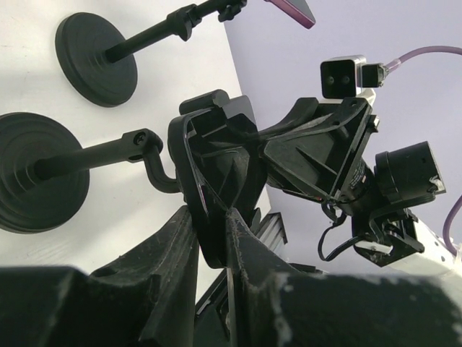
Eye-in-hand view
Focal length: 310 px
If a vertical line through the gripper splits the frame and I delete the piece holding the phone at pixel (x=299, y=14), is it the right or left piece that gets deleted?
=> right
If the round-based stand at pixel (x=27, y=204) swapped spots with whatever lies at the centre of the frame, would the centre item head right or left?
=> left
During a right-to-left gripper sweep in the camera's view, is the phone at pixel (x=299, y=14) reached after or before the gripper's present spot?
=> before
